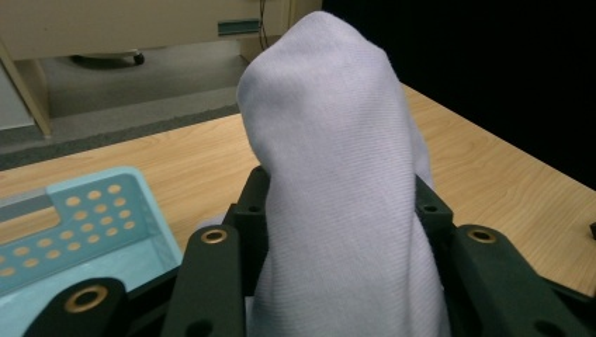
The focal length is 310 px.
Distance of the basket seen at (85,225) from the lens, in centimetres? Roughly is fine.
roughly 26 cm

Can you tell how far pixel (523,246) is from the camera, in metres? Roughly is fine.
roughly 0.35 m

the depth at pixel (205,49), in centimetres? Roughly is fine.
roughly 209 cm

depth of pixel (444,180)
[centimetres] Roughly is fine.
roughly 42 cm

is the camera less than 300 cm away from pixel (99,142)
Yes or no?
yes

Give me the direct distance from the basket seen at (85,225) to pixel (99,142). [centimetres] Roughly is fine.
roughly 121 cm

